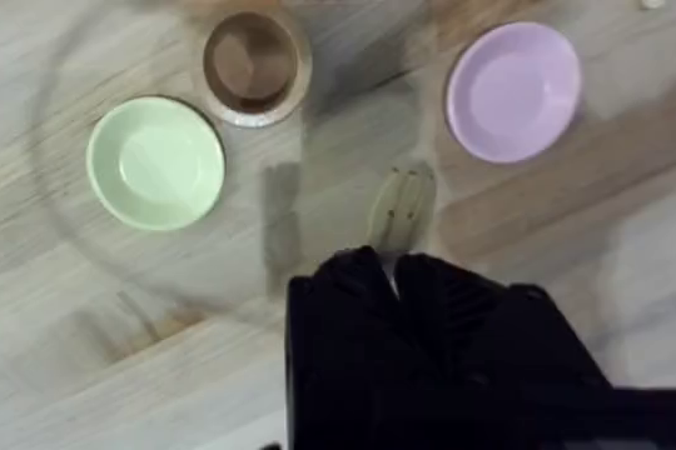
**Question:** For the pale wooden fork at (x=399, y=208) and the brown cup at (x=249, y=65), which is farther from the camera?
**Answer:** The brown cup.

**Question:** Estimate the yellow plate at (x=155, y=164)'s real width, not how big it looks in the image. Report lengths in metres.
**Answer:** 0.080 metres.

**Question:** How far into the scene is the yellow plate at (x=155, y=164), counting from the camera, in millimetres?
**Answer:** 276 millimetres.

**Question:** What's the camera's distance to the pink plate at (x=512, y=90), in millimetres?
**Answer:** 272 millimetres.

